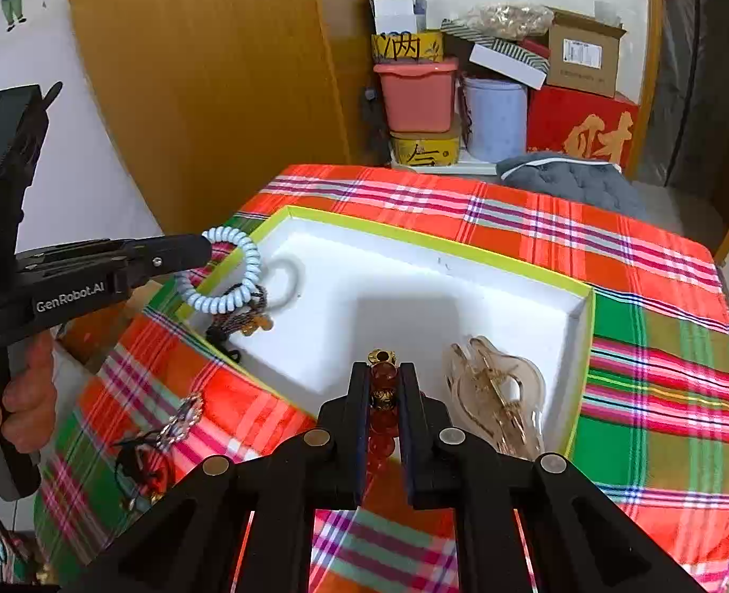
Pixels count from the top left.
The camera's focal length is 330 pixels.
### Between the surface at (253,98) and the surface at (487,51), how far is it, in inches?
Around 23.5 in.

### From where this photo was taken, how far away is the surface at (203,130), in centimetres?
It's 69.5 cm away.

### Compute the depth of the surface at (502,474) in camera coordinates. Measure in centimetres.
Around 6.3 cm.

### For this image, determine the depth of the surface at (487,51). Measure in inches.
24.7 in from the camera.

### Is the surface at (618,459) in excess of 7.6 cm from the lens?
Yes

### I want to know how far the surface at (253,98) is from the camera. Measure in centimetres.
It's about 61.0 cm away.

